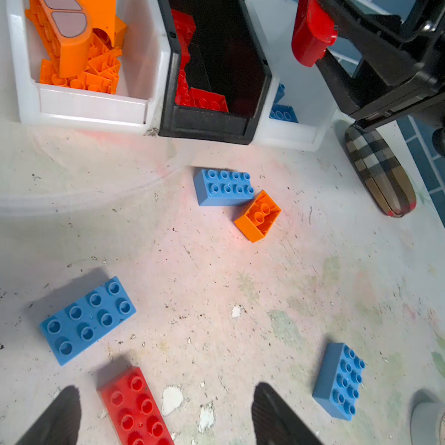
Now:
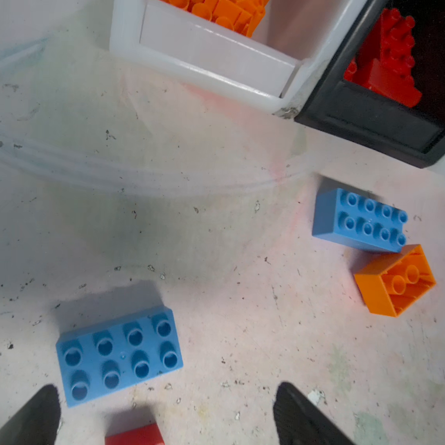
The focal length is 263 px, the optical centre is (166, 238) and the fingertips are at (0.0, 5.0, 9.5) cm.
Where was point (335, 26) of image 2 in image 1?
[159, 74]
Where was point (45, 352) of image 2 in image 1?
[31, 342]
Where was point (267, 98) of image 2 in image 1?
[137, 126]
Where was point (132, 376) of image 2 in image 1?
[102, 327]
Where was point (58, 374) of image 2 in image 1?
[46, 355]
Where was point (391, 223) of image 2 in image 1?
[242, 181]
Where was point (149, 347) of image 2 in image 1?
[108, 304]
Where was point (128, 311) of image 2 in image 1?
[86, 291]
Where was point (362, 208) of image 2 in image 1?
[220, 177]
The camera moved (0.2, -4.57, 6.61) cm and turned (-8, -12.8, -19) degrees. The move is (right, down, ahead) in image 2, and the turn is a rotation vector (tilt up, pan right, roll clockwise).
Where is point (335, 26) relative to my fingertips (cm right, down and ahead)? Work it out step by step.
Match in image 1: (159, 74)
Lens distortion: small, but non-square pixels can throw off triangulation
Depth: about 13.8 cm
Right of the camera: about 8.9 cm
Down from the camera: about -10.4 cm
From the fingertips = (right, down, depth) - fingertips = (8.9, -10.4, 13.8) - (0.0, 5.0, 9.5) = (8.9, -15.4, 4.3) cm
If I closed now, would that point be between the fingertips? no
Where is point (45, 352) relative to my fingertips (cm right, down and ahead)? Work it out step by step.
Match in image 1: (31, 342)
Lens distortion: small
With the camera's turn undone = (31, 342) rotated by (8, 12.8, 19) degrees = (84, 261)
Shift in y = 261 - 352 = -91 px
Pixels from centre = 261 - 238 = 23 px
Depth = (focal length * move down - pixels from centre * move ahead) / shift = (263 * (-4.57) - 23 * 6.61) / (-91) = (-1201.91 - 152.03) / (-91) = -1353.94 / (-91) = 14.9 cm
Right of the camera: about -6.7 cm
Down from the camera: about 6.0 cm
From the fingertips = (right, down, depth) - fingertips = (-6.7, 6.0, 14.9) - (0.0, 5.0, 9.5) = (-6.7, 1.0, 5.4) cm
If I closed now, would that point be between the fingertips? no
